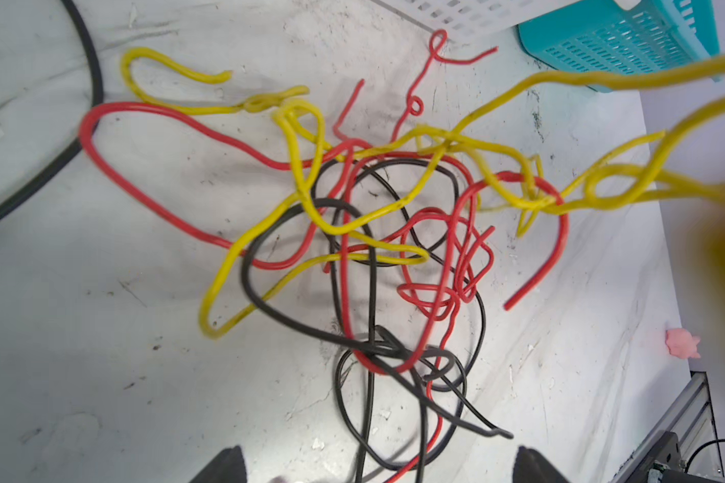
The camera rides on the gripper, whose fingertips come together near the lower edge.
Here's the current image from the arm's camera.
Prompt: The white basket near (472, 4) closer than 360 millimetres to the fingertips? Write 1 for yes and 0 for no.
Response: 1

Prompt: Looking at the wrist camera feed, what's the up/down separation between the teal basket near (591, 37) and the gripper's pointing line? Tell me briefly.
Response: Target offset 124 millimetres up.

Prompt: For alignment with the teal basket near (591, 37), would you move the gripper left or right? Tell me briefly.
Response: Right.

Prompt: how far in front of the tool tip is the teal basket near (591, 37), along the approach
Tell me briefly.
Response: Estimated 272 millimetres.

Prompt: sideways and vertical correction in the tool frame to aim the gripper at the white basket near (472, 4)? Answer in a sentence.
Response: It's 56 millimetres right and 130 millimetres up in the gripper's frame.

